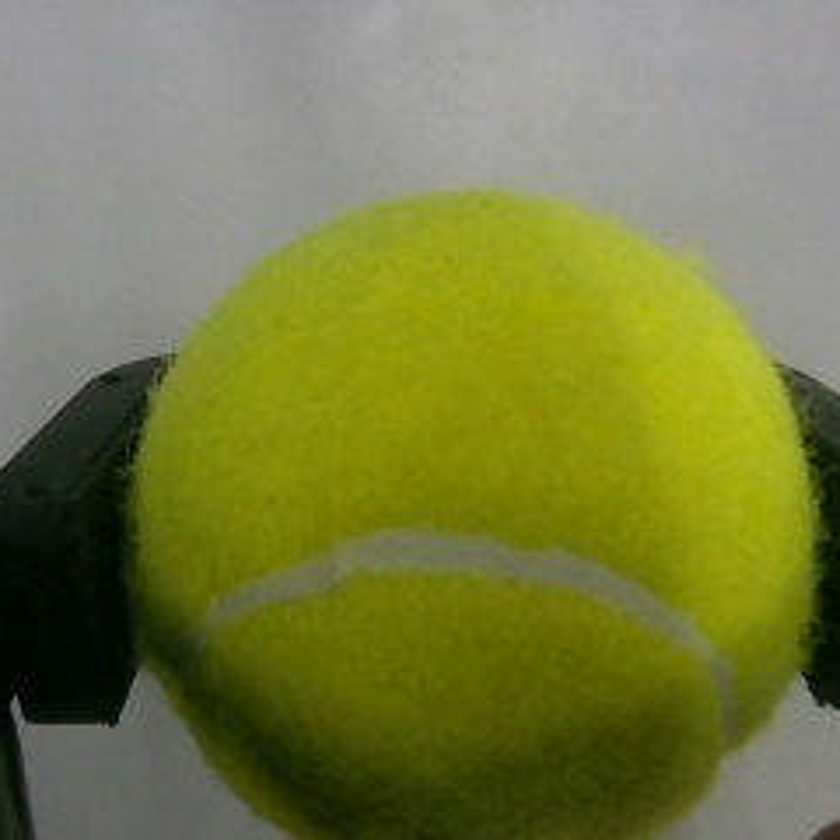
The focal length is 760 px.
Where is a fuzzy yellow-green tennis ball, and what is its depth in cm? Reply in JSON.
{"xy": [474, 505], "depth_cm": 6.1}
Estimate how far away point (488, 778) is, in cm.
6.3
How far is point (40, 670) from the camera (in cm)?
7.7
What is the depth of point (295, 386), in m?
0.066
